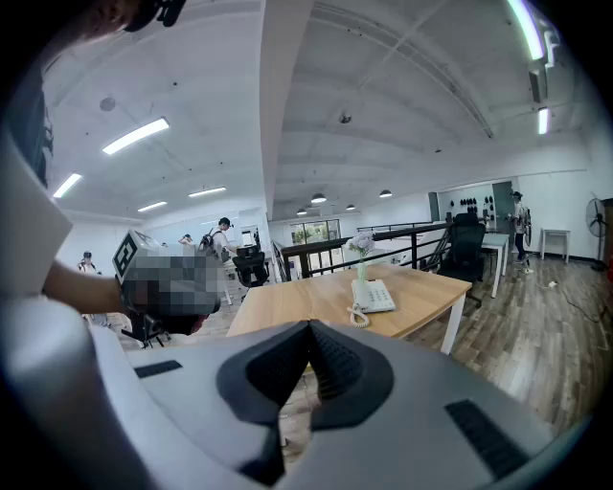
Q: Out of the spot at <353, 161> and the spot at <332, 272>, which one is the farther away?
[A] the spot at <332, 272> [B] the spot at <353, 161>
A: [B] the spot at <353, 161>
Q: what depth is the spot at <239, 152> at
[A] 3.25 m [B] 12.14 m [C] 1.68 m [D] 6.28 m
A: [A] 3.25 m
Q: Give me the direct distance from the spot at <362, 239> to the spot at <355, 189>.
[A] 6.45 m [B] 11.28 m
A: [A] 6.45 m
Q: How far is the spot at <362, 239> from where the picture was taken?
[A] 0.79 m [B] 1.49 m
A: [A] 0.79 m
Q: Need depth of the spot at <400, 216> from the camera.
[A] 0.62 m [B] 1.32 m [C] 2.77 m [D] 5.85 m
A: [D] 5.85 m
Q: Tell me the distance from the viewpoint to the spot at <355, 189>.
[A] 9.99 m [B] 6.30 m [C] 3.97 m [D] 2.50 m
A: [B] 6.30 m
